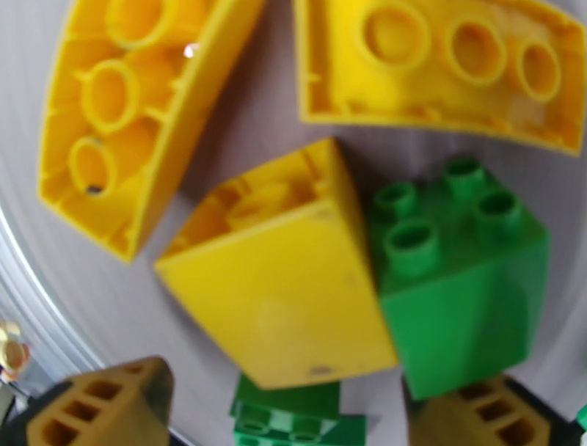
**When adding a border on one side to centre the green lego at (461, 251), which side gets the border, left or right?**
right

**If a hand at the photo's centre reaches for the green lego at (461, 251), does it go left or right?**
right

